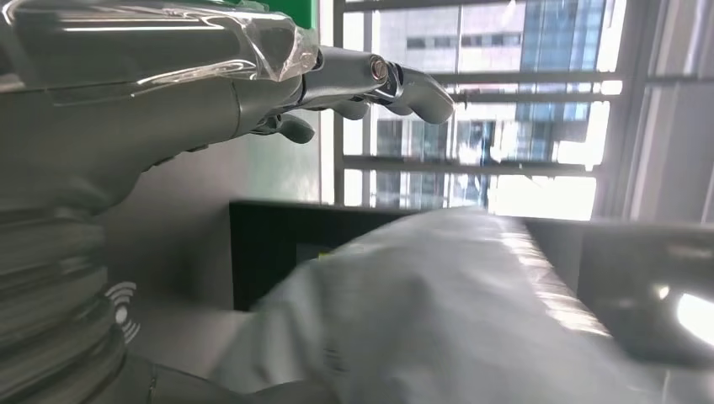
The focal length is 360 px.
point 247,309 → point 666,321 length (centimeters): 39.8
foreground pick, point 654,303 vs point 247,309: point 654,303
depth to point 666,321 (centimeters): 29.5
